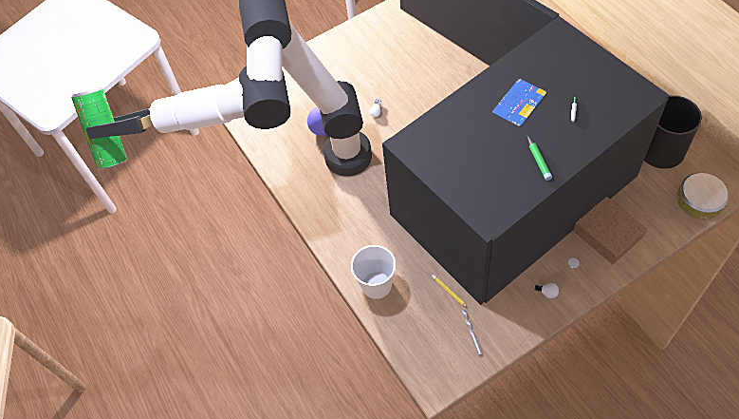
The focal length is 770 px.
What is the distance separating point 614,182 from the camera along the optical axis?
4.521 ft

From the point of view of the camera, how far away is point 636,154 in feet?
4.425

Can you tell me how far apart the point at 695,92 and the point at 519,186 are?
1.626 ft

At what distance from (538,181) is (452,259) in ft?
0.708

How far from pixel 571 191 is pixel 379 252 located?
1.117 ft

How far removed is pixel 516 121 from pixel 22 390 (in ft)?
5.550

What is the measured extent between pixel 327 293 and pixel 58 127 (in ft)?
2.901

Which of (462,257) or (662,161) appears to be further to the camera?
(662,161)

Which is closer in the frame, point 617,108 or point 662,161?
point 617,108

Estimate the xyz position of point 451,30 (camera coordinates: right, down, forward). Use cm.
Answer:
(17.4, -37.9, 163.3)

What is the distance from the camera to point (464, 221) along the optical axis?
1173 mm

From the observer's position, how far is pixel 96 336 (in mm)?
2277

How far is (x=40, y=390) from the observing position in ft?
7.239

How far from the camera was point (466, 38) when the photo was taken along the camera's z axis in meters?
1.611

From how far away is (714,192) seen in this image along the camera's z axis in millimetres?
1384

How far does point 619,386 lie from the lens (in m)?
2.078

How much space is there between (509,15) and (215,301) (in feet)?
4.224

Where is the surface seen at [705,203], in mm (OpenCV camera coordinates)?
(601, -10, 1374)

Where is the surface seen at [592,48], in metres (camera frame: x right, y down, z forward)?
(0.385, -0.277, 1.323)

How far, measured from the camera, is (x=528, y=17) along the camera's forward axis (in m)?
1.418
